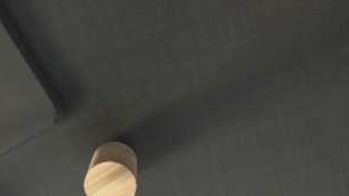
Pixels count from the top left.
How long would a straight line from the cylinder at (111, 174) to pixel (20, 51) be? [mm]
72 mm
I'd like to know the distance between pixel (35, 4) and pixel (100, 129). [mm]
68 mm
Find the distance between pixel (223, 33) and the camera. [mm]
185 mm
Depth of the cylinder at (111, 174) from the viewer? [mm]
165 mm
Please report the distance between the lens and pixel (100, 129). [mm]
189 mm
